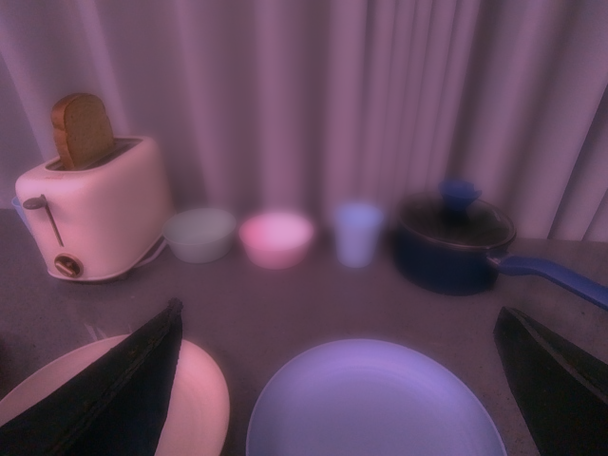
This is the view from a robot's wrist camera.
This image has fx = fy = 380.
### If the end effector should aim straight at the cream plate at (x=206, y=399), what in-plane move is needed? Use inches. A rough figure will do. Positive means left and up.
(4, -10)

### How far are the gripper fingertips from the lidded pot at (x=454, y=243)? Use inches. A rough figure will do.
17

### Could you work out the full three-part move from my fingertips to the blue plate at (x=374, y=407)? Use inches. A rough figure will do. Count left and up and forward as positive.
(-2, -11, 6)

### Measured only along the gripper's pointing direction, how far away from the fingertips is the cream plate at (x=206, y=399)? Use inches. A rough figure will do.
6

